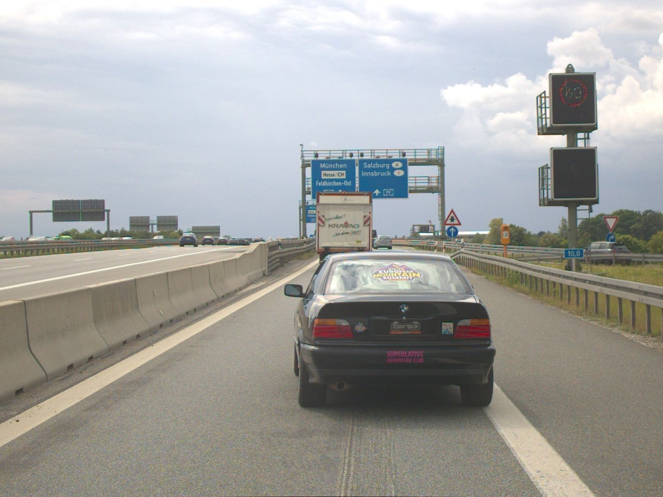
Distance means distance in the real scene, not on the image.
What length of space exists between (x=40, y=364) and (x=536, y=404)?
4787mm

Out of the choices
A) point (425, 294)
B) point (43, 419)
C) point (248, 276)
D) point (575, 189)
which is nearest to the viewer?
point (43, 419)

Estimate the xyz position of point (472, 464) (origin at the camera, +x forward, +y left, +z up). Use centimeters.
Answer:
(932, -92, -141)

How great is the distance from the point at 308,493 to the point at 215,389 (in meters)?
5.64

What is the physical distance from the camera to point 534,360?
17.3 m

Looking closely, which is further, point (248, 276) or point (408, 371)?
point (248, 276)

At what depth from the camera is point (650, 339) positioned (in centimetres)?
2166

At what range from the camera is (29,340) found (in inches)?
540

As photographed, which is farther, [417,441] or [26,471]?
[417,441]

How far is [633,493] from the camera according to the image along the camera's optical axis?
835 cm

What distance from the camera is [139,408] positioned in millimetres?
12362

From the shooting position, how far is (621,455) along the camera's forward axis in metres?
9.82

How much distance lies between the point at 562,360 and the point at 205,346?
4.80m

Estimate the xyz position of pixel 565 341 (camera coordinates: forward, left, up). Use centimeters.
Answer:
(2028, -334, -132)

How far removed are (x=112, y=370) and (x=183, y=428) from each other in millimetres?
4700

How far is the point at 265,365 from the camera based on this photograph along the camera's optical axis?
53.8 ft

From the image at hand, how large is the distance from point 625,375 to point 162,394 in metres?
5.22

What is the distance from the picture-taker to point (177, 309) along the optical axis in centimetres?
2339

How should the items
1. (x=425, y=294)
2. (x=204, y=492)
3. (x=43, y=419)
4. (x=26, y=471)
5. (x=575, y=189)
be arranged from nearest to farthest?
(x=204, y=492) → (x=26, y=471) → (x=43, y=419) → (x=425, y=294) → (x=575, y=189)

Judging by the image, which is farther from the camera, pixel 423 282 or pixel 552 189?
pixel 552 189

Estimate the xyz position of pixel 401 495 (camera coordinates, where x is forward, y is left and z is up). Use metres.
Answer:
(8.26, -0.41, -1.43)

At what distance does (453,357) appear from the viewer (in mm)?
10793

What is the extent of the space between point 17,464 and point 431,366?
10.9ft
